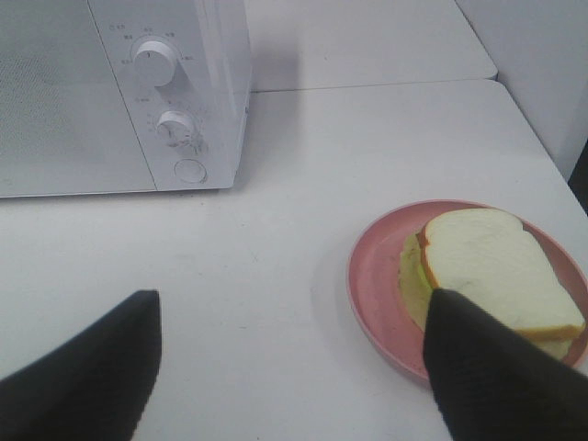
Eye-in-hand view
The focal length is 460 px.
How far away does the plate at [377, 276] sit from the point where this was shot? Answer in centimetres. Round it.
I'd estimate 45 centimetres.

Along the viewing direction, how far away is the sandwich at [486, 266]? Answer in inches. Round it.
It's roughly 16 inches from the lens.

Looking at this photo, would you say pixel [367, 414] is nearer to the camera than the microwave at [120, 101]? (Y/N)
Y

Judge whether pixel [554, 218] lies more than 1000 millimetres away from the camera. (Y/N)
N

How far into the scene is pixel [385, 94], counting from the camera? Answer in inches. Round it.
It's about 27 inches away.

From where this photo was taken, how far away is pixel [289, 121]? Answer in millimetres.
Around 665 millimetres.

